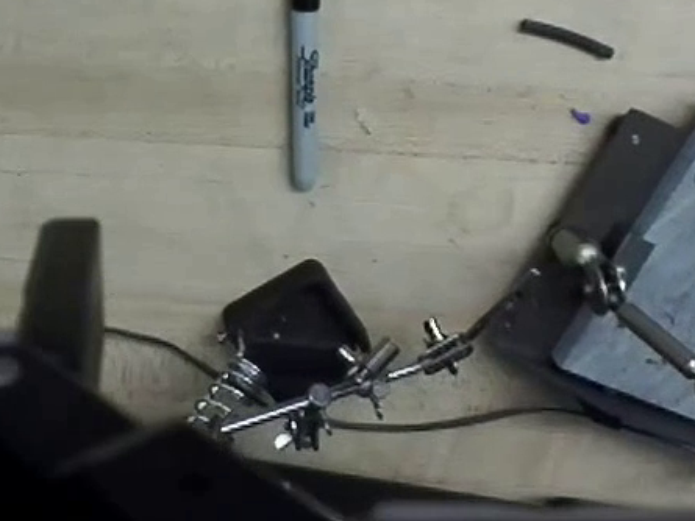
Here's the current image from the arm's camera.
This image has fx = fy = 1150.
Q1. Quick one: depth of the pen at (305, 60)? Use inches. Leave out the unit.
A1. 19.4

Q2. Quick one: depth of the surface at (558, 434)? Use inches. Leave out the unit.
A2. 24.6

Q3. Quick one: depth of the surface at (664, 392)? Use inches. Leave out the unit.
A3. 22.9

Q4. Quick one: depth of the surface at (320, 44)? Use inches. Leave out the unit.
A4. 19.8

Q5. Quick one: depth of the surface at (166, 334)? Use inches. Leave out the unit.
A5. 21.8

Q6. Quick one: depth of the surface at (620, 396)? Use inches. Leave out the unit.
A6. 23.6

